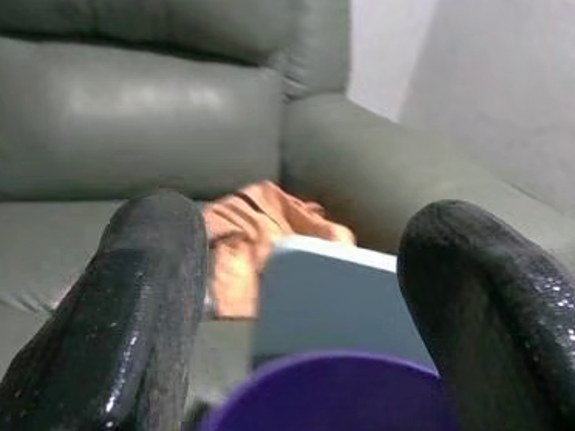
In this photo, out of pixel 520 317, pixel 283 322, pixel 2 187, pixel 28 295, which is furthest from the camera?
pixel 2 187

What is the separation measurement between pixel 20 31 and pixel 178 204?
3.100 feet

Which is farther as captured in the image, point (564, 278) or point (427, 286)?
point (427, 286)

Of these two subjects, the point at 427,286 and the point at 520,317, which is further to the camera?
the point at 427,286

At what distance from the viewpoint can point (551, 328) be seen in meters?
0.066

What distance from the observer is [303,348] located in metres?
0.575

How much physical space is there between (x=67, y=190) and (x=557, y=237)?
2.285 feet

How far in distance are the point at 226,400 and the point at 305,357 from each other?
83 mm

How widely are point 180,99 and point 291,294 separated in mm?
538

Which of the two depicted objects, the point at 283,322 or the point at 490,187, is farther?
the point at 490,187

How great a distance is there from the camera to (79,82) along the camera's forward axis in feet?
3.058

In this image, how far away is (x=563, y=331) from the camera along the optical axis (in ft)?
0.213

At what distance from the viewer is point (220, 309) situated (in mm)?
813

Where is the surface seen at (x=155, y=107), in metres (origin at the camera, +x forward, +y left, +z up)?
(0.976, 0.208, 0.172)

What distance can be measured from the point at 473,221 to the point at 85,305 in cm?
5.2

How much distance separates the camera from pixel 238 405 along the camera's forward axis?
0.444 meters

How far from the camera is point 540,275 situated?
0.237 feet

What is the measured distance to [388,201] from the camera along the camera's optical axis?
92.4 centimetres

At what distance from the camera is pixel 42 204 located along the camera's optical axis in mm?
918

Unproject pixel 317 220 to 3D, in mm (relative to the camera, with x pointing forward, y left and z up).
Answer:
(934, -45, -5)

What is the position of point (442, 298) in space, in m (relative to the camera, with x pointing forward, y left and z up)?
(0.089, -0.022, -0.011)

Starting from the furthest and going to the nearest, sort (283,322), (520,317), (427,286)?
(283,322) → (427,286) → (520,317)

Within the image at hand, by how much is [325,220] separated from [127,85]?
1.222 ft
